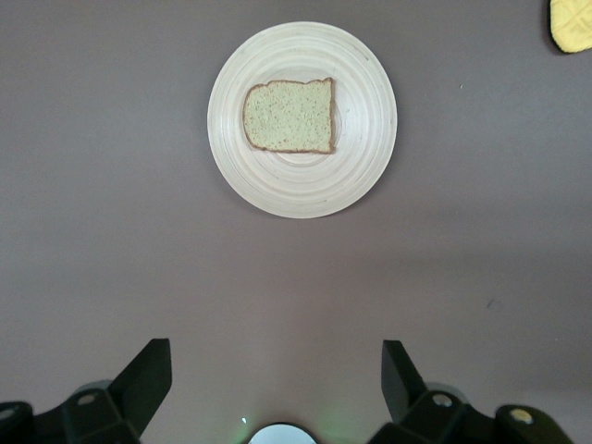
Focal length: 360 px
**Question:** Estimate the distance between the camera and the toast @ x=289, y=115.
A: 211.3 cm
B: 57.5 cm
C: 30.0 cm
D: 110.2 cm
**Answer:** B

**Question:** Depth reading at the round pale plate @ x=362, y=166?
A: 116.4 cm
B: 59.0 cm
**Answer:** B

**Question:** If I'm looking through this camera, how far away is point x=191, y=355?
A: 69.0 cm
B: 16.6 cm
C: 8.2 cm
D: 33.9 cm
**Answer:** A

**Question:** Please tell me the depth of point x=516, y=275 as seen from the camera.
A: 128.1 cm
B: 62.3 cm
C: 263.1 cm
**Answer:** B

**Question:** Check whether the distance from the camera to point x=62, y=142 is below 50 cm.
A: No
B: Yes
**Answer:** A

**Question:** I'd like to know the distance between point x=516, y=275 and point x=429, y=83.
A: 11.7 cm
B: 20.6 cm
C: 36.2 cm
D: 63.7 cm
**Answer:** C

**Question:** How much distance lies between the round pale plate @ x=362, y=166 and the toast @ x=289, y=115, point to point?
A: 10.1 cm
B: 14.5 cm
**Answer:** B

